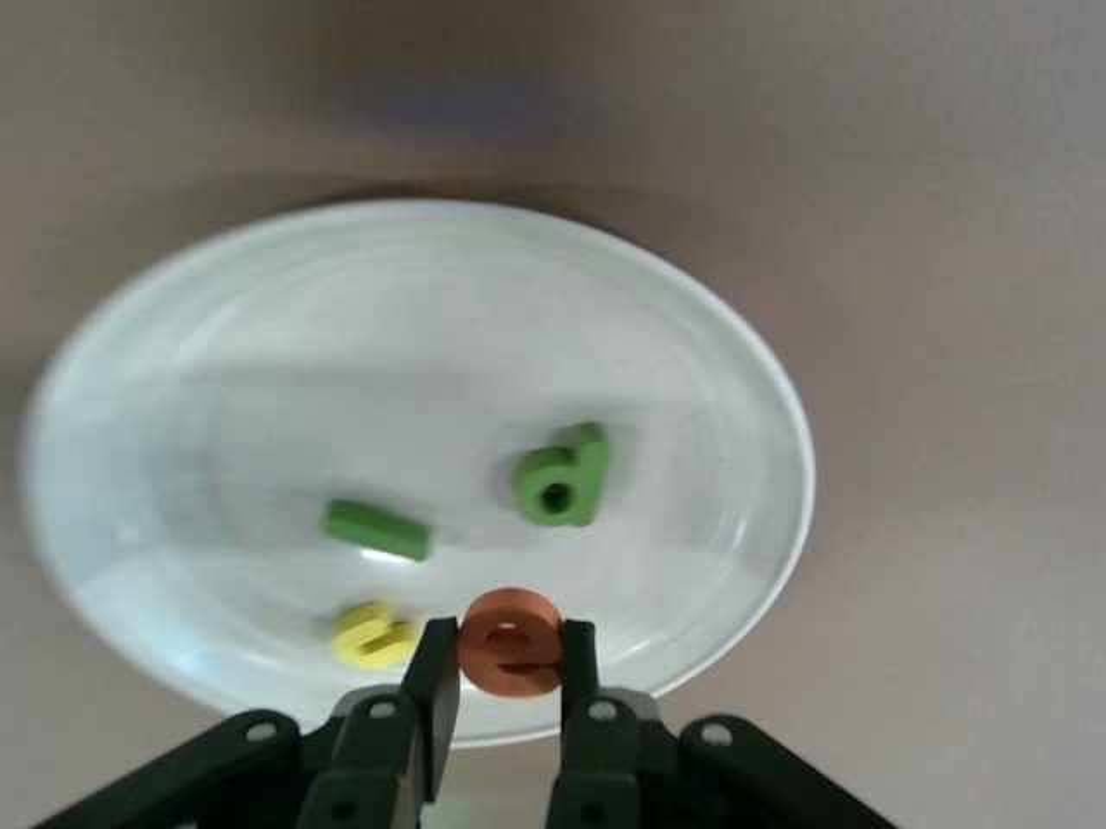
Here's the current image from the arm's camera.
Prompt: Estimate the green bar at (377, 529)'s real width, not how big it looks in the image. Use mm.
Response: I'd say 12 mm.

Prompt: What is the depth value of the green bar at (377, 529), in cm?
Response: That's 19.3 cm.

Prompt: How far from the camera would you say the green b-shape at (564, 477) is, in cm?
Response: Roughly 18.5 cm.

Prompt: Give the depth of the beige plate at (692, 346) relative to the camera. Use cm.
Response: It's roughly 16.5 cm from the lens.

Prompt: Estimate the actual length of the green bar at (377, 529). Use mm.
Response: It's about 31 mm long.

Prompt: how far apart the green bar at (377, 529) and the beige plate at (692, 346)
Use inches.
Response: 4.0 in or so.

